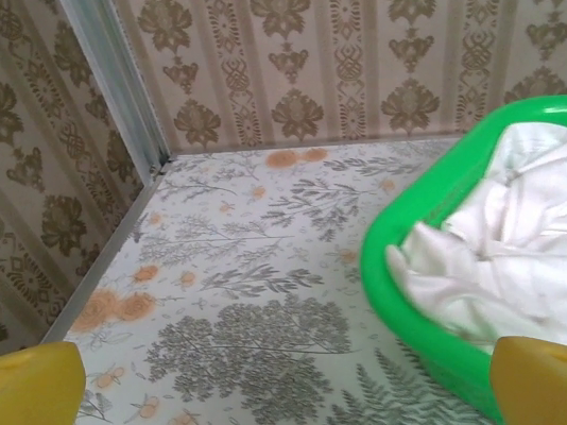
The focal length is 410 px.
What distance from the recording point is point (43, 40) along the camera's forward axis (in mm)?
422

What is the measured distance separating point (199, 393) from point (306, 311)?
98 mm

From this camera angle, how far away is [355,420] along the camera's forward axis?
0.845 feet

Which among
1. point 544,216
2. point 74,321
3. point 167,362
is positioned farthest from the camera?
point 74,321

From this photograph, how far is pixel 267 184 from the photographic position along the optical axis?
470mm

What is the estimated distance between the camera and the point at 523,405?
84 millimetres

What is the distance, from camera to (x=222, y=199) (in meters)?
0.46

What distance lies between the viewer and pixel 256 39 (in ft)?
1.59

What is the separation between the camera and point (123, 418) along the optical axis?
0.928 ft

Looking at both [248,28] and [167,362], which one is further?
[248,28]

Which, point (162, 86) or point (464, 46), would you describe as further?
point (162, 86)

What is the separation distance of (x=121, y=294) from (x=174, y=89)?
0.29m

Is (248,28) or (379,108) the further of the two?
(379,108)

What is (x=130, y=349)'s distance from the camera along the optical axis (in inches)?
12.84

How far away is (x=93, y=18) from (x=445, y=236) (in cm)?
46.4

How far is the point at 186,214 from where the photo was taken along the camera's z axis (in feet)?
1.48

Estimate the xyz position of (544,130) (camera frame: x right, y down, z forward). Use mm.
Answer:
(195, -62, 308)

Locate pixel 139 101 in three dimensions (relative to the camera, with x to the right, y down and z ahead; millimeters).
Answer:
(-191, -148, 545)

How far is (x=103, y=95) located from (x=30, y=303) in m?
0.26

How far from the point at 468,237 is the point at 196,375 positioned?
212mm

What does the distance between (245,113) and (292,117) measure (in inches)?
2.48

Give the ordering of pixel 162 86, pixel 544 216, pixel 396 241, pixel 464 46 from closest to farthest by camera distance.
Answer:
pixel 396 241 → pixel 544 216 → pixel 464 46 → pixel 162 86

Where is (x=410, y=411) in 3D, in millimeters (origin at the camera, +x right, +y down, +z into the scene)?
(78, 123, 256)
